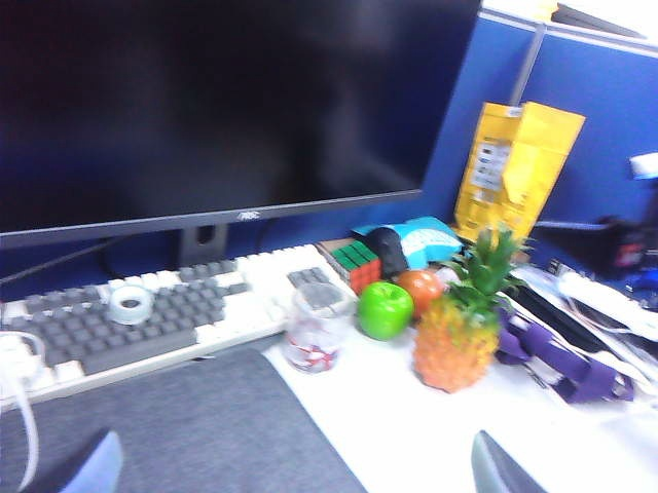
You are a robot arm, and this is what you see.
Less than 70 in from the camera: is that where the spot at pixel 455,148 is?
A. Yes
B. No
A.
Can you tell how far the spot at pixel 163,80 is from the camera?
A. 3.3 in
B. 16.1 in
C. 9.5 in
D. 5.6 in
B.
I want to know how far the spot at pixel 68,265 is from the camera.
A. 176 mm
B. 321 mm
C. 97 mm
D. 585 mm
D.
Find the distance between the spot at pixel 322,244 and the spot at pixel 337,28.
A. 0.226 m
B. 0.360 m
B.
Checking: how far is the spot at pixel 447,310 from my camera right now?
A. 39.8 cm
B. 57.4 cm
B.
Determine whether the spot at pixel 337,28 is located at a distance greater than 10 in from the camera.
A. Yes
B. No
A.
